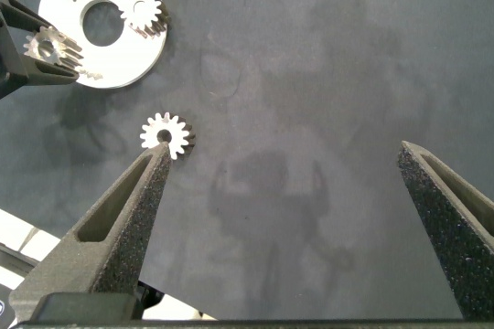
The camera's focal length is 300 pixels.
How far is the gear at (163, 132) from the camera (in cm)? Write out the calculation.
Actual size ≈ 5.7 cm
Edge pixels: (144, 125), (193, 145)
Size in pixels = √((193 - 144)² + (145 - 125)²) = 53 px
Distance from the camera = focal length × actual size / size in pixels = 300 × 5.7 / 53 = 32.3 cm
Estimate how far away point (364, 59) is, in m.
0.32
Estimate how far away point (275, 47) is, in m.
0.32
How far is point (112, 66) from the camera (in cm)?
32.3
